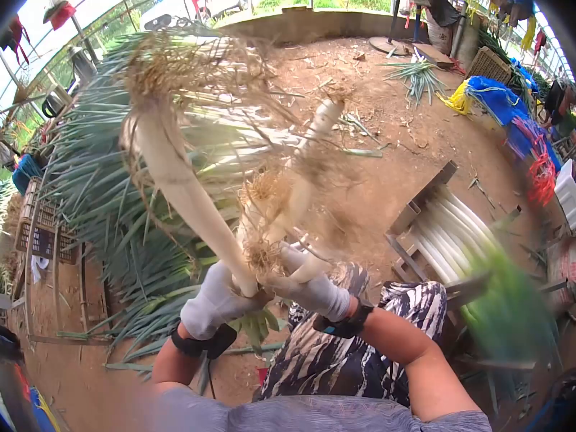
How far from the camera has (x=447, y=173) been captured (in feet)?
1.850

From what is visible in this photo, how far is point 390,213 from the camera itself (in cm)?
87.5

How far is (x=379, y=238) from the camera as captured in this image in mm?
831

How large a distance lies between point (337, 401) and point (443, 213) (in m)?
0.635

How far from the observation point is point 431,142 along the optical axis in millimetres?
1014

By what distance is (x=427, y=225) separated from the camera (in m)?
0.619

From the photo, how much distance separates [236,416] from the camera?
18.2cm

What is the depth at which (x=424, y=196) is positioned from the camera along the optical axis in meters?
0.629

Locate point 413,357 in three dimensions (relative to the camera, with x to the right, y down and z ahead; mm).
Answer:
(187, 204, 237)

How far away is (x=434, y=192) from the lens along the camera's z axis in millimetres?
616

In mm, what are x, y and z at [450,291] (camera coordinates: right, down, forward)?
(515, 232, 532)

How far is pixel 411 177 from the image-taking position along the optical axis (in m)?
0.926

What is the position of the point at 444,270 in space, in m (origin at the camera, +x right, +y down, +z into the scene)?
(0.496, 0.166, 0.560)
